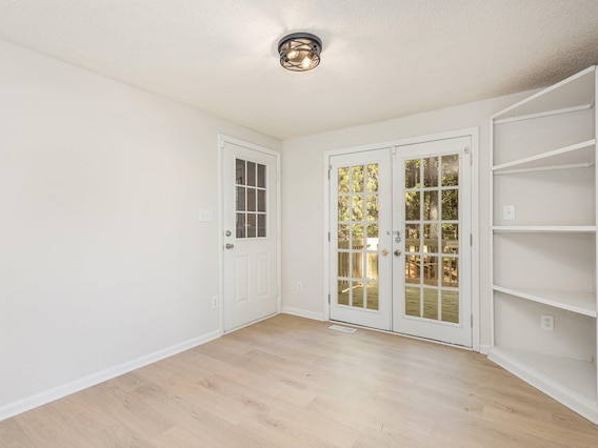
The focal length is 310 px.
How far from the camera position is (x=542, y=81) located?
259 centimetres

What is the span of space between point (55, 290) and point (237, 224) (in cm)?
182

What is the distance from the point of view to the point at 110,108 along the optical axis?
245 cm

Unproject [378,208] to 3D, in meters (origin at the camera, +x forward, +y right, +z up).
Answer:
(3.54, 0.88, 0.17)

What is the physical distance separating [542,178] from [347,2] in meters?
2.20

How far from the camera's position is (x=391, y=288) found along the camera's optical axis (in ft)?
11.4

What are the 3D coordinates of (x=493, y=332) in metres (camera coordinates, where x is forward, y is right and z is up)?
(2.83, 1.72, -0.97)

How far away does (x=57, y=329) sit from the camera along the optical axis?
2150 millimetres

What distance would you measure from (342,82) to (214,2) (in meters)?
1.23

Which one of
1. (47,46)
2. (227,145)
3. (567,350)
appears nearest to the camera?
(47,46)

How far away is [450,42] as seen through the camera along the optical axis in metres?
2.02

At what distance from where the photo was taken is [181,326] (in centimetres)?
298

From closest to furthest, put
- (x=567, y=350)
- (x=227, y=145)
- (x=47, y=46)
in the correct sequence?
(x=47, y=46), (x=567, y=350), (x=227, y=145)

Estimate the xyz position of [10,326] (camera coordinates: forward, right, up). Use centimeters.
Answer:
(194, -183, -65)

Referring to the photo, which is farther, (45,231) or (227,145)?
(227,145)

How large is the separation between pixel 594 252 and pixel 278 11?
289cm

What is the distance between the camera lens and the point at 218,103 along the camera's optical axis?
9.83 feet

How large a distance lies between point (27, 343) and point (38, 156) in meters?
1.24

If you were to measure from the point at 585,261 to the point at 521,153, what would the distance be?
3.27 ft

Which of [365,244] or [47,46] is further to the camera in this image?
[365,244]

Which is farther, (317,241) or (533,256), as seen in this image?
(317,241)

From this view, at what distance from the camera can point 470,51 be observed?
2.12 m

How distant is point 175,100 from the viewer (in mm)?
2908
